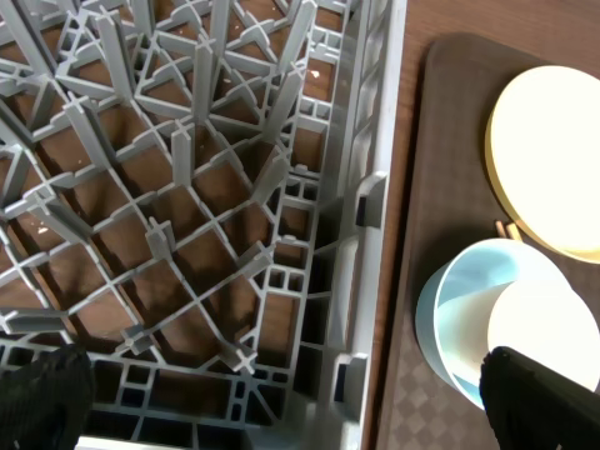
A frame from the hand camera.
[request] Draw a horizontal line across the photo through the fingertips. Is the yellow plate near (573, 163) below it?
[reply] No
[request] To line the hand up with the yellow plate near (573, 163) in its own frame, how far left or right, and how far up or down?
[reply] Right: 0.271 metres, down: 0.041 metres
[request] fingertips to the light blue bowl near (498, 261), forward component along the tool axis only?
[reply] 0.189 metres
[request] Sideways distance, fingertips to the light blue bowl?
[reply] Right: 0.161 metres
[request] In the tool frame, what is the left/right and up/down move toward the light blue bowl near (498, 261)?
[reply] Right: 0.161 metres, down: 0.086 metres
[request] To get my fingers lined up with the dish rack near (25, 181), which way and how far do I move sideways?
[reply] Left: 0.171 metres
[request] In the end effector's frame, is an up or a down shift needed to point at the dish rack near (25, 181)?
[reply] Down
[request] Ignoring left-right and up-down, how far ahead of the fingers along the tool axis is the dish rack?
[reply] 0.183 metres
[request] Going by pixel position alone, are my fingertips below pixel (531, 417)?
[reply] No
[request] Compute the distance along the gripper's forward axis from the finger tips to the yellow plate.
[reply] 0.293 metres
